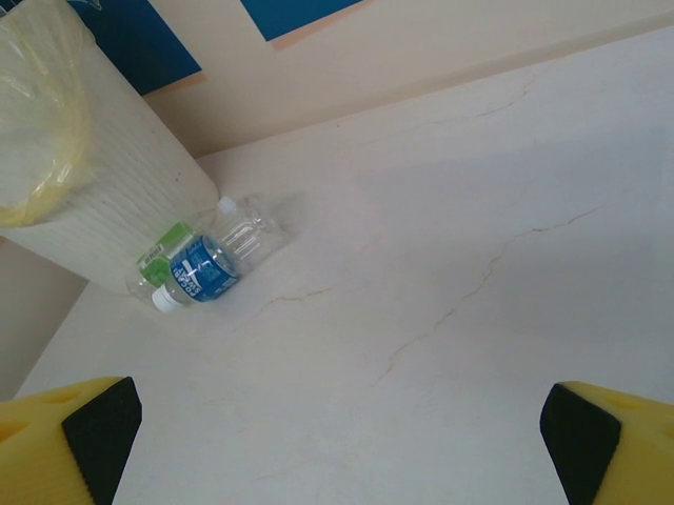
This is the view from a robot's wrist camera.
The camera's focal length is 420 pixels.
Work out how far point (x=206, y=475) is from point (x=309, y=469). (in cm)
approximately 10.0 cm
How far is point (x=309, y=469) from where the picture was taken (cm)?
approximately 30.5 cm
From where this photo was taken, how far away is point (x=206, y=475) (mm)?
approximately 345 mm
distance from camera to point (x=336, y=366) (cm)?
approximately 34.6 cm
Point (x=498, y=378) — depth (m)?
approximately 0.279 m
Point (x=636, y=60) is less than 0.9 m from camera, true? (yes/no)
yes
